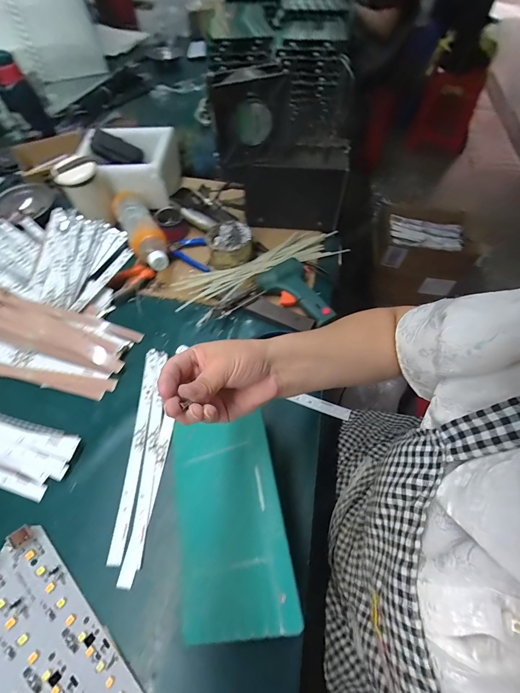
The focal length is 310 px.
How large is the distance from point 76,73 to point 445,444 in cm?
153.7

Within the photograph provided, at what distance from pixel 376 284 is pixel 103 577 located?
1366mm

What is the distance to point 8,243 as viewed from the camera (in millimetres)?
589

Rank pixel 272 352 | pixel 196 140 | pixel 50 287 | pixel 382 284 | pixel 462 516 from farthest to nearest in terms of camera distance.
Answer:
pixel 382 284 → pixel 196 140 → pixel 50 287 → pixel 272 352 → pixel 462 516

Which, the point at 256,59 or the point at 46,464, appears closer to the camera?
the point at 46,464

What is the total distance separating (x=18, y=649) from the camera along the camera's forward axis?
0.471 feet

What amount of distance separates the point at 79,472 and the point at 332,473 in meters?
0.387

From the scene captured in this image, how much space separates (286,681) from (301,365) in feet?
1.032

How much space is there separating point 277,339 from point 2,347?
18.94 inches

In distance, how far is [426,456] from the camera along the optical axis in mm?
264

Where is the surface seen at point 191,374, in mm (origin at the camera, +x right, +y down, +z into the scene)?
(-63, 26, 285)

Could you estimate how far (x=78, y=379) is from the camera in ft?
1.622

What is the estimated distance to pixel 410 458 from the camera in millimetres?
281

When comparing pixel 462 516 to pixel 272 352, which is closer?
pixel 462 516

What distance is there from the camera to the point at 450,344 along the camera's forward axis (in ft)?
0.808

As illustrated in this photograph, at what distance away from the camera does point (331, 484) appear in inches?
20.45

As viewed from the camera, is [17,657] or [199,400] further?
[199,400]

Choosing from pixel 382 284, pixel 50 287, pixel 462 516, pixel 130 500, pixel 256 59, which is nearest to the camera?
pixel 462 516

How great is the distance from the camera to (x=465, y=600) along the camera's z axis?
198 millimetres

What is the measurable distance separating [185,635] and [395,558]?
0.810 ft

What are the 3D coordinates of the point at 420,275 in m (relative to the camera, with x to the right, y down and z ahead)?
(0.670, -0.298, 1.296)

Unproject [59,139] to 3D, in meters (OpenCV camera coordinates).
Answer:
(-0.508, -0.523, 0.787)

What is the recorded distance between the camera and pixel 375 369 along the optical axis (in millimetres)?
362
